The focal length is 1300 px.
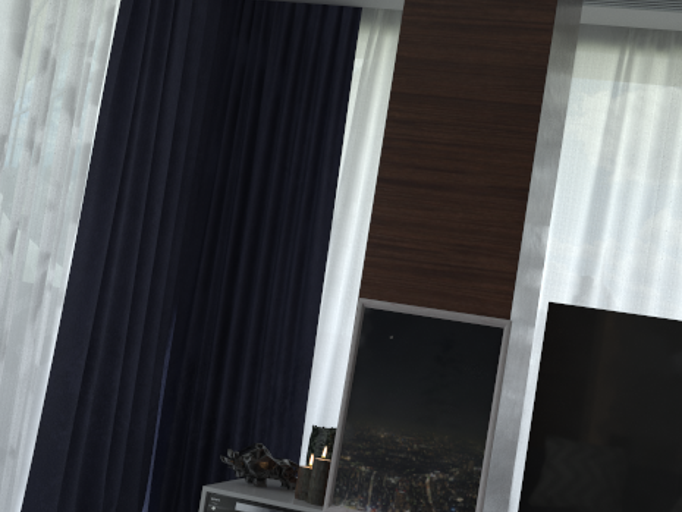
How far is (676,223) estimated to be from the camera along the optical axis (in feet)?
18.1

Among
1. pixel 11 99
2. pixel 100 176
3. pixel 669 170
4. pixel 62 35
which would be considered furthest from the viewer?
pixel 669 170

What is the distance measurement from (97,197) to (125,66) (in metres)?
0.53

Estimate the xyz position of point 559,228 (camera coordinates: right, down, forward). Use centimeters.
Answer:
(93, -12, 563)

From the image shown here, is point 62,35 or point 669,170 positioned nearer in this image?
point 62,35

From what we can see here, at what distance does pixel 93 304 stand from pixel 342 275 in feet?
4.38

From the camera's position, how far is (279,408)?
5751 mm

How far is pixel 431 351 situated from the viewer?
4182mm

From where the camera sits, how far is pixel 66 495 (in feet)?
16.6

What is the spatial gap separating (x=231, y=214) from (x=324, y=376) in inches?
33.4

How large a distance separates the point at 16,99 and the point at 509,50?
1.65m

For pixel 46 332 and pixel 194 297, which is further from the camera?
pixel 194 297

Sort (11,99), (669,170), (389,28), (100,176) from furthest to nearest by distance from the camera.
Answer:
(389,28)
(669,170)
(100,176)
(11,99)

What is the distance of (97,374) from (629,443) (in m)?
2.16

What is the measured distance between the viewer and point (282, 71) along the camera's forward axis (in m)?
5.94

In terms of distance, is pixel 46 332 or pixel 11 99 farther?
pixel 46 332

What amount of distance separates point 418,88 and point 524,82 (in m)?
0.34

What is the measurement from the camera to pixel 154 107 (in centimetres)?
527

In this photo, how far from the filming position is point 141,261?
212 inches

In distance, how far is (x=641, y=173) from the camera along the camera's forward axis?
18.5 ft

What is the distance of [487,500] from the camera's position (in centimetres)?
422

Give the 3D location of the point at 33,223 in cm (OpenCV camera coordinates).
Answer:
(-109, -11, 454)

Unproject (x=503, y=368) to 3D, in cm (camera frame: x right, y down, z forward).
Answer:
(51, 35, 411)
